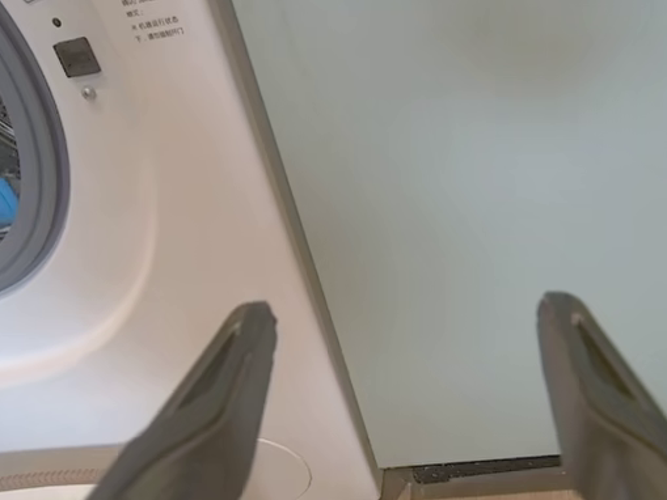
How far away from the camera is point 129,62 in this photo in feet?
1.265

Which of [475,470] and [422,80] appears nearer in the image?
[422,80]

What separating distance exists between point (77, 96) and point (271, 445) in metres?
0.335

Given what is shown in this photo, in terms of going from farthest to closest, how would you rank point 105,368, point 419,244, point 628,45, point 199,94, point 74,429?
point 74,429 > point 105,368 > point 419,244 > point 199,94 > point 628,45

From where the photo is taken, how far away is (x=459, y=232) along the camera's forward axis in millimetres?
427

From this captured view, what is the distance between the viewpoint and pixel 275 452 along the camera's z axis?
59.2 centimetres

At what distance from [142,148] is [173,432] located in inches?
14.71

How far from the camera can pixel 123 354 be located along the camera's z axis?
53.9 centimetres

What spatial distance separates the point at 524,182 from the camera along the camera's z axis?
1.310ft

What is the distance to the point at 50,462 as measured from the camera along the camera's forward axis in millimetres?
646

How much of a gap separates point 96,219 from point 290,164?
0.160 meters

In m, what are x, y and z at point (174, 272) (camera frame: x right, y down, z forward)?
(-0.112, 0.017, 0.479)

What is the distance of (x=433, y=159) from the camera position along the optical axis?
399 millimetres

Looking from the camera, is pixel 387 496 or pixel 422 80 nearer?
pixel 422 80

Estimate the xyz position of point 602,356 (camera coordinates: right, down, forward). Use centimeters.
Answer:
(3.9, 1.6, 9.1)

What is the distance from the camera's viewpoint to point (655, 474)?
73mm

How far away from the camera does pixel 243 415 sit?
0.090 m

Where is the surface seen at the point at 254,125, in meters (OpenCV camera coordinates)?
(-0.048, -0.077, 0.404)

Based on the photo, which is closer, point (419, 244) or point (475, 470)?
point (419, 244)

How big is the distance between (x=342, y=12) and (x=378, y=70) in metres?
0.038

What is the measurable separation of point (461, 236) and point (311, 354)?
0.161 metres

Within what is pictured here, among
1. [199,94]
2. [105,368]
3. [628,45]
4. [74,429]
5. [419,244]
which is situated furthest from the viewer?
[74,429]

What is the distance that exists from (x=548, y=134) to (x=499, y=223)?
0.228 ft
